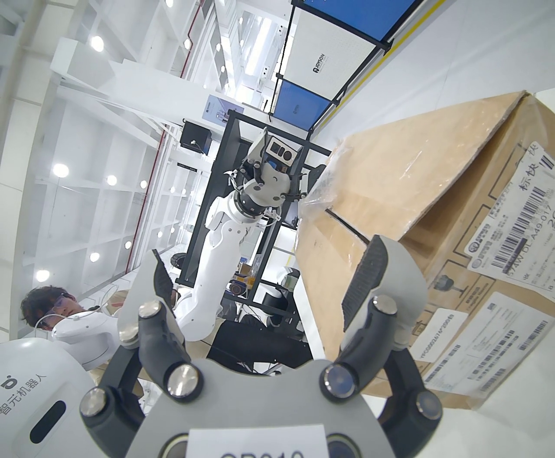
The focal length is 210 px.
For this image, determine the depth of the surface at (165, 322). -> Its depth is about 7.2 cm.
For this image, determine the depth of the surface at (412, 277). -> Its depth is about 7.7 cm.
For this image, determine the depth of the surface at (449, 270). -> Its depth is about 13.5 cm.
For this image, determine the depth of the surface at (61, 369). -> Its depth is about 32.7 cm.
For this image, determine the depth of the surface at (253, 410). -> Its depth is about 5.1 cm.
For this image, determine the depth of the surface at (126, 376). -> Its depth is about 6.6 cm.
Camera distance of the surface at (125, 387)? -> I'd estimate 6.4 cm.
